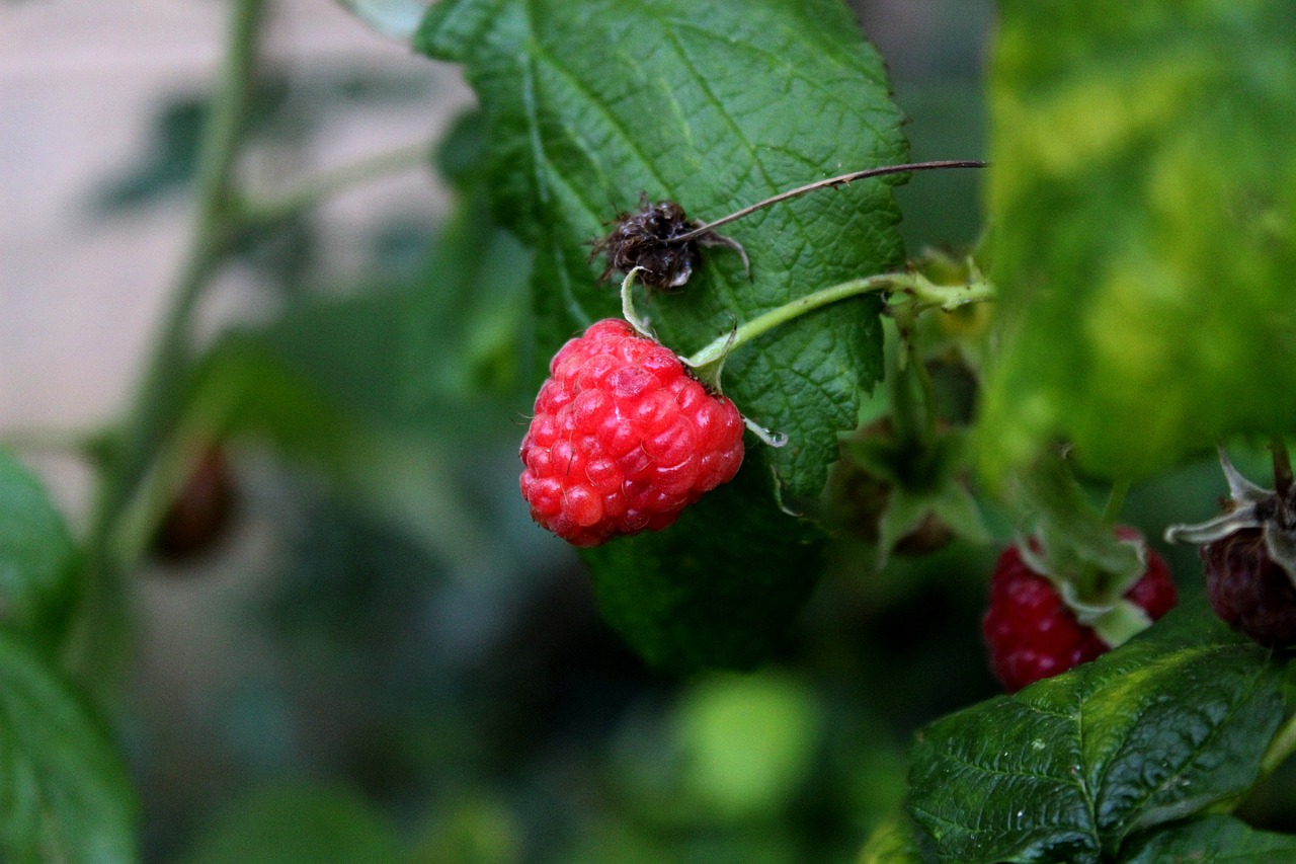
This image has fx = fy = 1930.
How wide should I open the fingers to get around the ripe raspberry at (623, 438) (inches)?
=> about 0.7 in
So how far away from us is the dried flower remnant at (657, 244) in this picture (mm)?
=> about 159 mm
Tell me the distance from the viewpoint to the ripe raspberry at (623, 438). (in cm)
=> about 15.3 cm
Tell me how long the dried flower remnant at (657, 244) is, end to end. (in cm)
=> about 1.2 cm
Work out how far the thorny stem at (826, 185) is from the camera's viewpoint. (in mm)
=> about 157 mm
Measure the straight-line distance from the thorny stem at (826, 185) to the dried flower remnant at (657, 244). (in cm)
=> about 1.5 cm
